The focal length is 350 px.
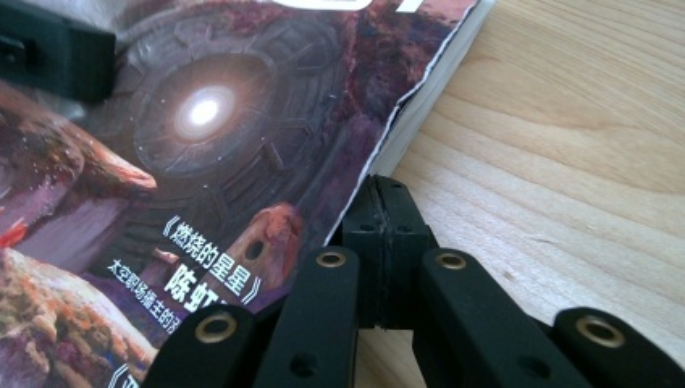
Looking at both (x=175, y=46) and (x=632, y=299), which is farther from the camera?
(x=175, y=46)

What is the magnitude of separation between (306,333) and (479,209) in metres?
0.080

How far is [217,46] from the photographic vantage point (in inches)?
4.42

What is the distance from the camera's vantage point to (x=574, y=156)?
11.6 cm

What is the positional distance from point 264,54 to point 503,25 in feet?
0.344

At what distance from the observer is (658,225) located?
103 millimetres

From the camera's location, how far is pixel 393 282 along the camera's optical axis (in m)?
0.075

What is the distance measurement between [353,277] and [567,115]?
0.107m

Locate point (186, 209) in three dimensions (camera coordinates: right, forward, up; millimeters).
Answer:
(-39, 88, -4)

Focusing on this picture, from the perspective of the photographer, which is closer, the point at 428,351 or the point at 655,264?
the point at 428,351

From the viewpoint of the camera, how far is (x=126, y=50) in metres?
0.117

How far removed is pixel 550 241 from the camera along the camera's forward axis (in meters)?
0.104

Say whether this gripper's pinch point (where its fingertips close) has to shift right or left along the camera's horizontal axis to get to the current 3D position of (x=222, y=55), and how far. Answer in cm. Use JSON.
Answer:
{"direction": "left", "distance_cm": 4.6}

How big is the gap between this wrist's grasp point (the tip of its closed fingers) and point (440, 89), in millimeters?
58

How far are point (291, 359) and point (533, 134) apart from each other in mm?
113

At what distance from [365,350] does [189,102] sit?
88 mm

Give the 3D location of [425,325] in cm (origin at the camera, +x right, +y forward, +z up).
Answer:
(1.7, 7.1, -2.7)

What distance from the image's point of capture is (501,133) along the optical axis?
123mm

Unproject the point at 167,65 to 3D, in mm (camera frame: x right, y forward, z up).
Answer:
(-57, 115, 42)

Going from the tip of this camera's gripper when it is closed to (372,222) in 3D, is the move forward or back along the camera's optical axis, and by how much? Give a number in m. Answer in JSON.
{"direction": "back", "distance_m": 0.035}

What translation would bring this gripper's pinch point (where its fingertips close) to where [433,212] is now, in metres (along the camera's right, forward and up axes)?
(0.021, 0.000, 0.000)

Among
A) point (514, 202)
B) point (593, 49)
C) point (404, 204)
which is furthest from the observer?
point (593, 49)

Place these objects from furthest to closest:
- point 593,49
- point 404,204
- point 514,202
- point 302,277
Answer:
point 593,49, point 514,202, point 404,204, point 302,277

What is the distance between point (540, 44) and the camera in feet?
0.457

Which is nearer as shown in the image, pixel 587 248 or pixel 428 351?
pixel 428 351

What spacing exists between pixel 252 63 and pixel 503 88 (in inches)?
3.61

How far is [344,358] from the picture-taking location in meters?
0.047
